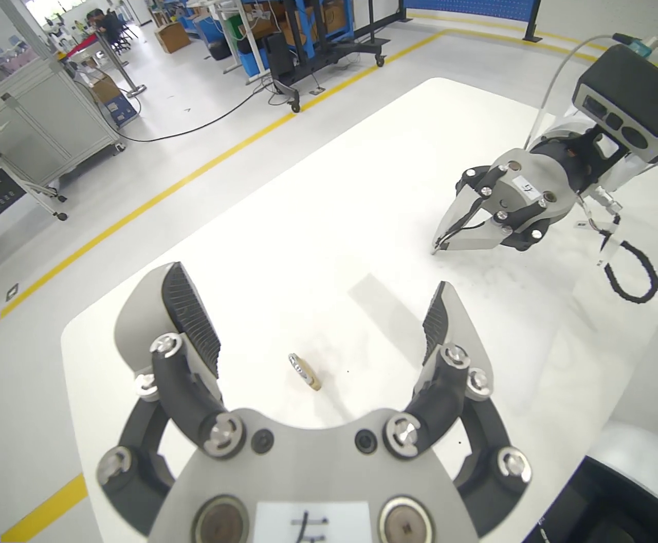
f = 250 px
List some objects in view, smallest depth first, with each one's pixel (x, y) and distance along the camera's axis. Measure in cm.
black wheeled stand: [285, 73], 210.8 cm
cardboard box: [334, 13], 239.1 cm
cardboard box: [260, 27], 241.2 cm
blue box: [248, 61], 265.8 cm
cardboard box: [105, 89], 267.2 cm
blue box: [121, 111], 291.2 cm
cardboard box: [172, 37], 466.2 cm
black office chair: [118, 42], 545.3 cm

